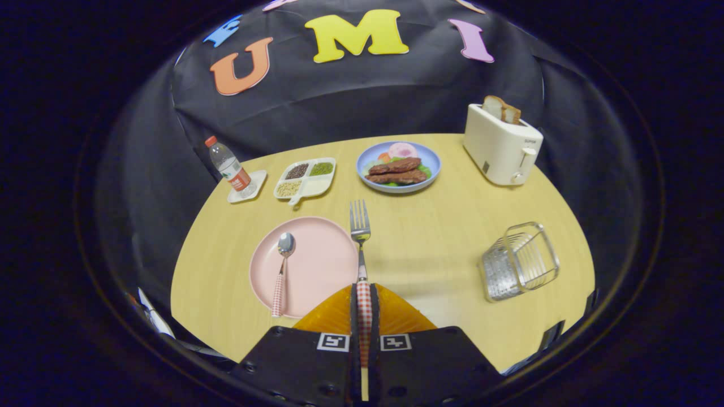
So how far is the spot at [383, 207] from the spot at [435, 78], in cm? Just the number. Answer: 61.5
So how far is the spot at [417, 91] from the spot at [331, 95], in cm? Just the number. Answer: 32.3
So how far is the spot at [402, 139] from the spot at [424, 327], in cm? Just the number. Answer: 60.6
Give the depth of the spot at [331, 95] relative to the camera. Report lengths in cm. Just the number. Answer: 54.8
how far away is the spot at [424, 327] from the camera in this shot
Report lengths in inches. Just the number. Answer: 2.8
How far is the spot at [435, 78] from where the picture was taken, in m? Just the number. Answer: 0.478
